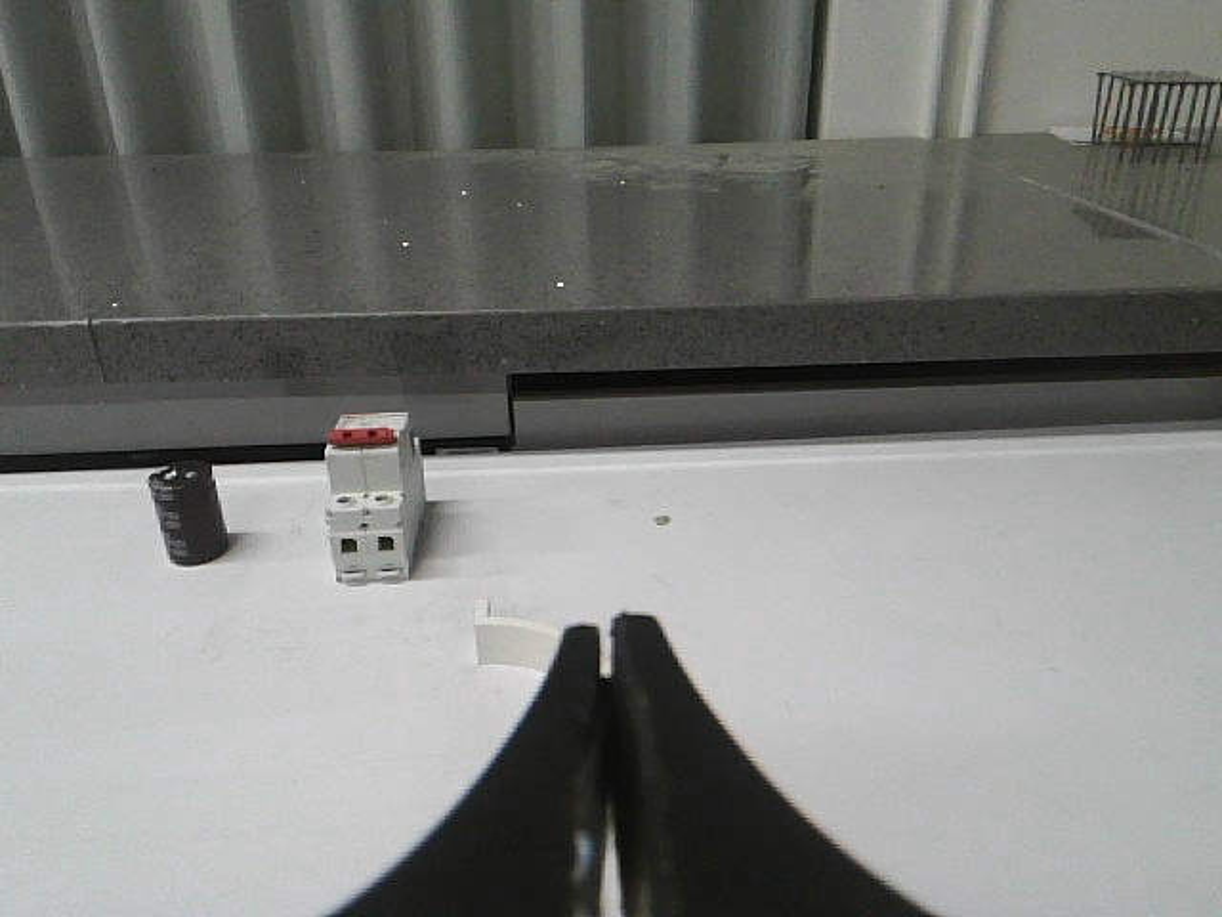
How far off is the black cylinder from whoever took this picture? (in centimetres) Answer: 46.1 cm.
How much length does the black cylinder have? (in centimetres) Answer: 5.3 cm.
How far are the black cylinder seen at 184,488 and the white breaker seen at 375,469 from each other? (in centimetres) Answer: 9.4 cm.
Where along the depth axis is the white breaker, counting from the camera? (in centimetres) Answer: 45.8 cm.
